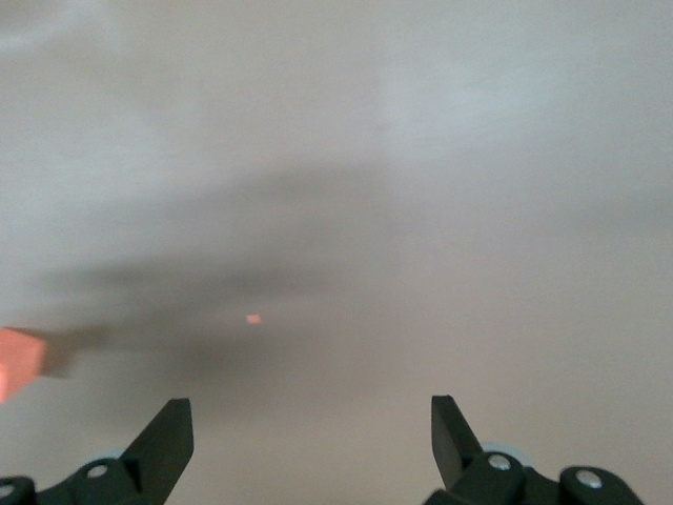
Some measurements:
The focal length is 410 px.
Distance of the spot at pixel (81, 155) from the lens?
approximately 497 millimeters
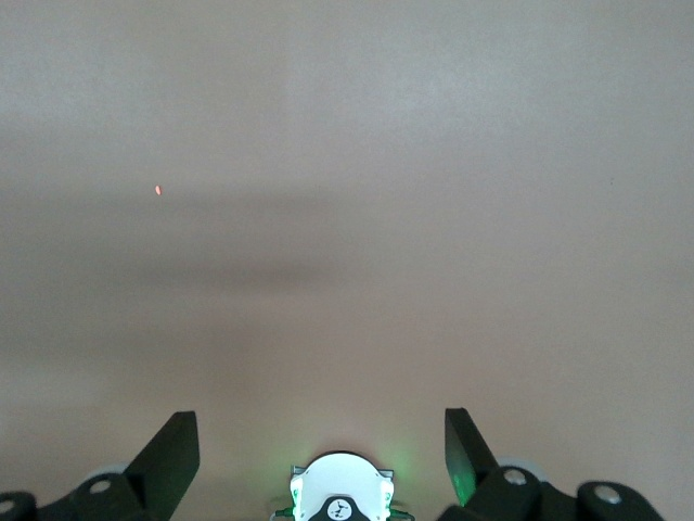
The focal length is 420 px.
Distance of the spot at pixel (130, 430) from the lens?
approximately 758 millimeters
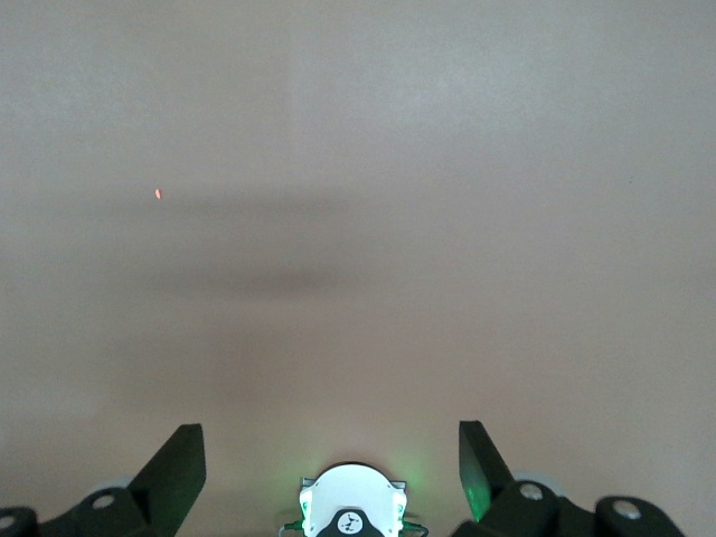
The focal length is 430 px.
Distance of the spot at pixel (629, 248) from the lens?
approximately 628 millimeters
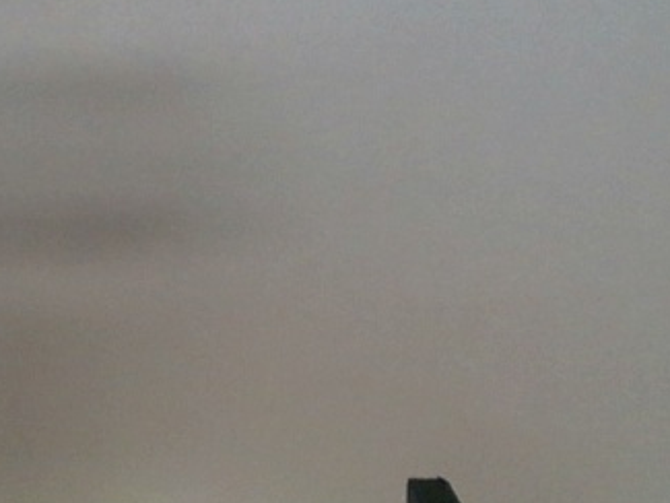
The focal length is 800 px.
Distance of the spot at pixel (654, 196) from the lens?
approximately 656 millimeters
